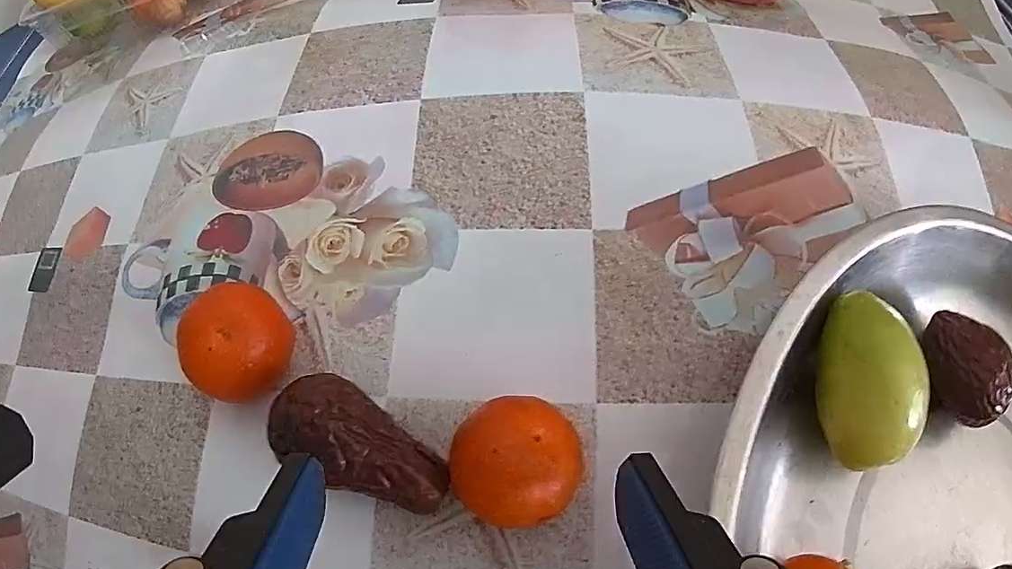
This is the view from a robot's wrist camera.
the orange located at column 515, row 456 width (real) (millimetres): 34
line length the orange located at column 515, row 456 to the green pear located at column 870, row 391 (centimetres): 10.0
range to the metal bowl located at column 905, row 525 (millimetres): 130
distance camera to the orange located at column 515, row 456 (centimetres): 13.3
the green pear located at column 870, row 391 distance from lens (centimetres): 12.0
